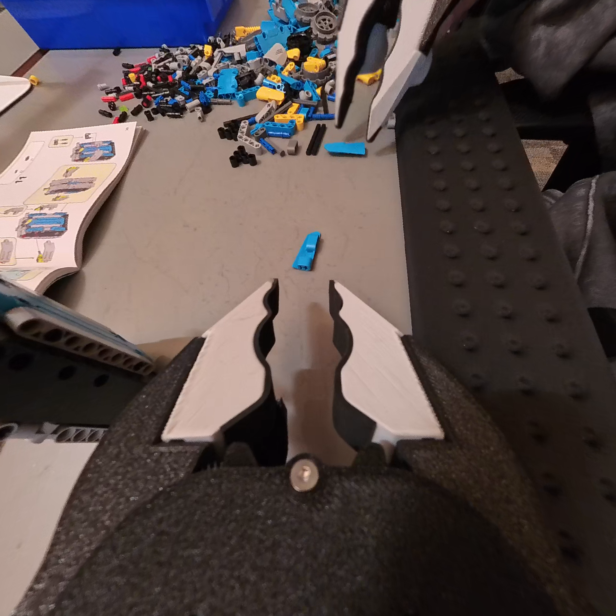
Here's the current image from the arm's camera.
Relative to the black perforated strip at [466, 233], the instruction booklet at [63, 200] is further back by 5cm.
A straight line from point [486, 329] to the blue bin at [116, 20] would be 58cm long.
The distance between the lens and the blue bin at [116, 20] is 35cm.
Point [4, 2] is farther from the camera than the grey desk at [206, 206] by 11cm.
